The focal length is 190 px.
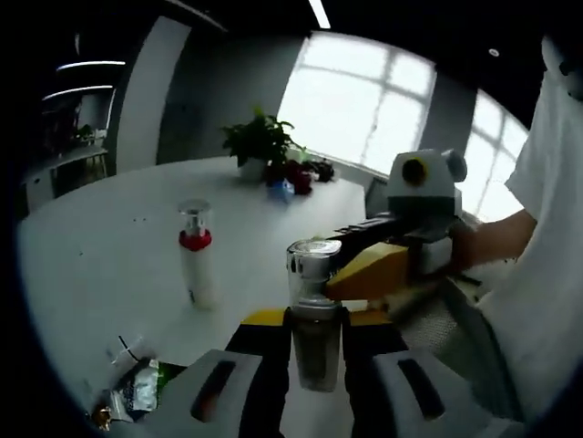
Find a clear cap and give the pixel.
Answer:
(314, 264)

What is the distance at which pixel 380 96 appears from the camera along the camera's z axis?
5.680 feet

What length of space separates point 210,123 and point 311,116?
1399mm

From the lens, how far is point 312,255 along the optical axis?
0.306 ft

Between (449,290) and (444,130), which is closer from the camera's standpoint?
(449,290)

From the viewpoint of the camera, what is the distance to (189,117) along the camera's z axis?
211.2 cm

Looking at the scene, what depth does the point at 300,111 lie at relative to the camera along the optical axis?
78.36 inches

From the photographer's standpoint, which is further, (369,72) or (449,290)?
(369,72)

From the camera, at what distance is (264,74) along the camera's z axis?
70.62 inches

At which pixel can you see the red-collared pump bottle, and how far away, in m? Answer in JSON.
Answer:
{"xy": [196, 254], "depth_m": 0.198}

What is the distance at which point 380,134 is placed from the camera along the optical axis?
1.918 metres

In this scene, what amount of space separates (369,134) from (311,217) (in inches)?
67.72

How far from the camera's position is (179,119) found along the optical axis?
213.8 centimetres

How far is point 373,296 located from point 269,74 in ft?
8.470

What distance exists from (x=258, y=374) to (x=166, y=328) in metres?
0.251

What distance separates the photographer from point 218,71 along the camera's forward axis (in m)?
1.826

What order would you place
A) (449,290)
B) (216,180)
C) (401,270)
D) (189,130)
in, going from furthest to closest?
(189,130) > (216,180) > (449,290) > (401,270)

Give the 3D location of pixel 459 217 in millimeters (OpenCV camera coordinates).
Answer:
(145, -7, 147)

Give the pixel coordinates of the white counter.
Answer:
[100, 265]

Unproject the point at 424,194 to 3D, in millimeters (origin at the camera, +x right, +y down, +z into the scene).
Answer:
(102, -27, 149)
